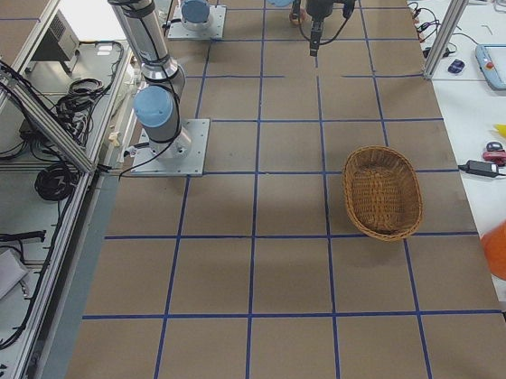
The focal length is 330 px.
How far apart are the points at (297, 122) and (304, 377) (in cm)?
87.0
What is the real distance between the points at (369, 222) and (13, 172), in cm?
209.7
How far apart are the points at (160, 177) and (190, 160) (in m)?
0.120
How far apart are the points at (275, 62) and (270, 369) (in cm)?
119.4
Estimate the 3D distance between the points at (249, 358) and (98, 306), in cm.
46.6
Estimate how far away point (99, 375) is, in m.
0.873
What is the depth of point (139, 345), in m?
0.911
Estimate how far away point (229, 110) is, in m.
1.330
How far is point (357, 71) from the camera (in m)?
1.441
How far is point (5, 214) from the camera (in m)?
1.839
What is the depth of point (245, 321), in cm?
93.7
